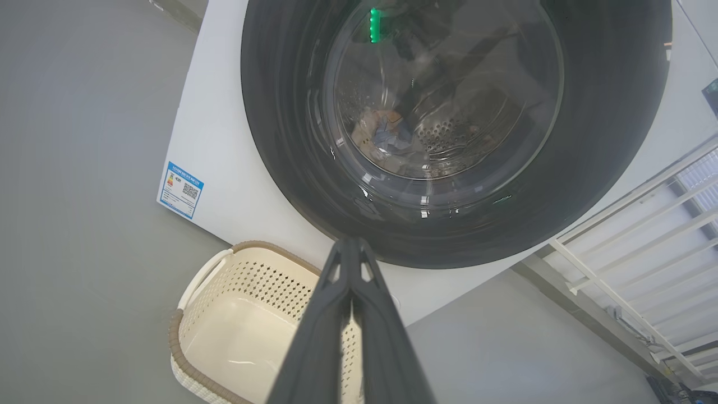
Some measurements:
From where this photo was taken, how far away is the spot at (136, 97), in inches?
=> 24.4 in or so.
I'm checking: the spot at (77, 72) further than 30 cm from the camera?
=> yes
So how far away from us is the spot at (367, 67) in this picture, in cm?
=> Approximately 36.4 cm.
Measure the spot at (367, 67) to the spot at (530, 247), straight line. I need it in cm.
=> I get 33.7 cm.
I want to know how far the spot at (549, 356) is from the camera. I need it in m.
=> Close to 1.027 m.
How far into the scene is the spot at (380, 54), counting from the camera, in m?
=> The camera is 0.356 m from the spot at (380, 54).
